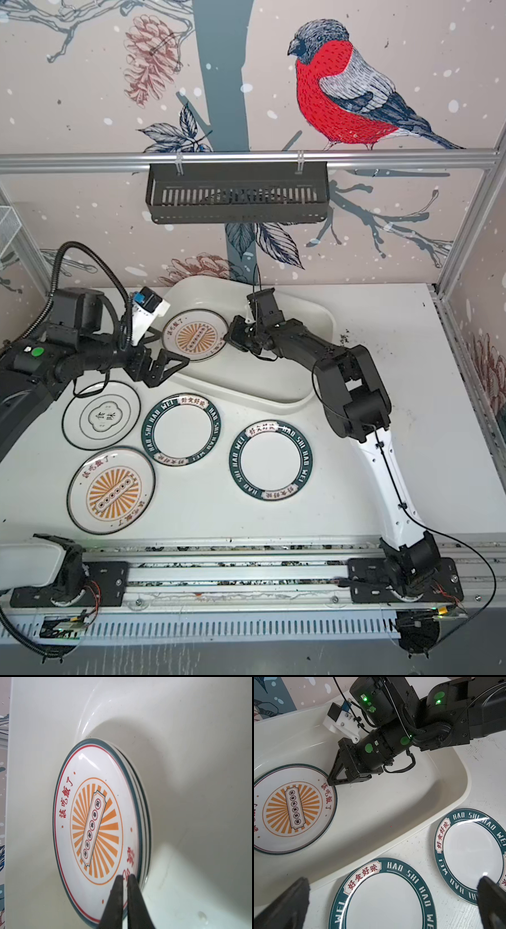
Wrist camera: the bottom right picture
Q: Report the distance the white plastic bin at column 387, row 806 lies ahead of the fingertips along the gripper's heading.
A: The white plastic bin at column 387, row 806: 27.4 centimetres.
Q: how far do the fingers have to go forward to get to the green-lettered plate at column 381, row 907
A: 12.3 centimetres in the pointing direction.
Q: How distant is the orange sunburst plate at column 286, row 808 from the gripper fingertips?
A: Roughly 33.5 centimetres.
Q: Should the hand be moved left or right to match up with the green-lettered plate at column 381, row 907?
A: It's left for the green-lettered plate at column 381, row 907.
